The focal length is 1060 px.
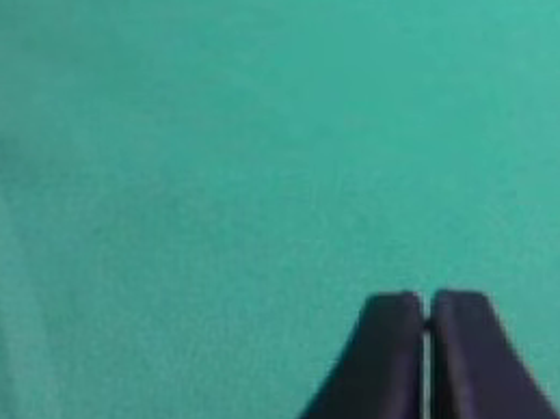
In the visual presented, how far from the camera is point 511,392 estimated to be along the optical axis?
0.306ft

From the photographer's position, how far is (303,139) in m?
0.33

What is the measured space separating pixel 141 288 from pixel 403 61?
114 mm

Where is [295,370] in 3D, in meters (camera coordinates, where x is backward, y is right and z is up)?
(-0.276, 0.004, -0.040)

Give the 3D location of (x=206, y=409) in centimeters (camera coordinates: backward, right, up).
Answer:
(-27.4, -1.7, -4.9)

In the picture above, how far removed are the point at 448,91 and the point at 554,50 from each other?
0.04 meters

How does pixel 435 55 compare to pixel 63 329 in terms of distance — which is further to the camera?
pixel 435 55

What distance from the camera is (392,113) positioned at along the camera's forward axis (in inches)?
13.05

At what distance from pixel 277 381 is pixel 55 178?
104 mm

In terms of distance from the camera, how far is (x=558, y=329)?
272 millimetres

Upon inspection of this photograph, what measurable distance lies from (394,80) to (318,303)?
90 millimetres

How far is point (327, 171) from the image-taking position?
0.32 metres

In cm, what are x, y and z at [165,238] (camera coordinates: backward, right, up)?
(-31.2, -3.2, -0.8)

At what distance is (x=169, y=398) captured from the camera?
277 mm

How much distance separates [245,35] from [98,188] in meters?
0.08

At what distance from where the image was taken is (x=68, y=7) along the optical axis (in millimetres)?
389

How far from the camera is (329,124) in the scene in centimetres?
33.2

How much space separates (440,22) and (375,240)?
3.85 inches

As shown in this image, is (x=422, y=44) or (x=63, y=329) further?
(x=422, y=44)

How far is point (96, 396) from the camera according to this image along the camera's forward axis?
0.923 feet
